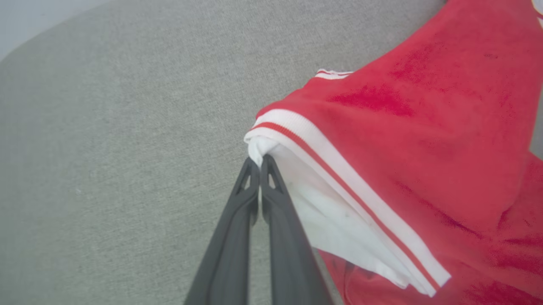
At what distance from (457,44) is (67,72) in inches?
16.18

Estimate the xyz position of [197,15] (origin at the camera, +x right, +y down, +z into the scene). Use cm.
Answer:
(-8.2, -14.9, 23.1)

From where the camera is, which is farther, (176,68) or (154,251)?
(176,68)

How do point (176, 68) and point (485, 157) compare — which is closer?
point (485, 157)

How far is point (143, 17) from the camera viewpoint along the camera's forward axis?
9.64 inches

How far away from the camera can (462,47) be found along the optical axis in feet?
0.57

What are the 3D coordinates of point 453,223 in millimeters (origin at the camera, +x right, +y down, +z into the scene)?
(122, 51, 131)

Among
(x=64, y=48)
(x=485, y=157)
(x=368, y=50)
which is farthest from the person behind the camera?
(x=64, y=48)

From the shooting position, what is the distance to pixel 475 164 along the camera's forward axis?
141 mm

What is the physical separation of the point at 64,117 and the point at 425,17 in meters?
0.39

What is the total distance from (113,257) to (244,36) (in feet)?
0.77

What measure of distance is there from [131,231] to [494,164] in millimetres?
283

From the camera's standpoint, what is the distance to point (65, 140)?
201 mm

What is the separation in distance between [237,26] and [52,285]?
29.7 centimetres

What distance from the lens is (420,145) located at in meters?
0.14

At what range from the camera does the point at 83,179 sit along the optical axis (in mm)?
186

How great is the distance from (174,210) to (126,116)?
0.11 meters

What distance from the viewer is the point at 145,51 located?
8.79 inches

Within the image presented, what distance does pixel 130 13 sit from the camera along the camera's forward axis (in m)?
0.25

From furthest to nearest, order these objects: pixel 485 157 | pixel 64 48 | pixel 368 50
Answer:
pixel 64 48, pixel 368 50, pixel 485 157

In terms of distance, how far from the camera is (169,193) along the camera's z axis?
0.17 m

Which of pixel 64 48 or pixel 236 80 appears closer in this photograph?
pixel 236 80

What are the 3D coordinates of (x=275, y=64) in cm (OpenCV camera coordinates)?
(0.5, -7.8, 19.7)
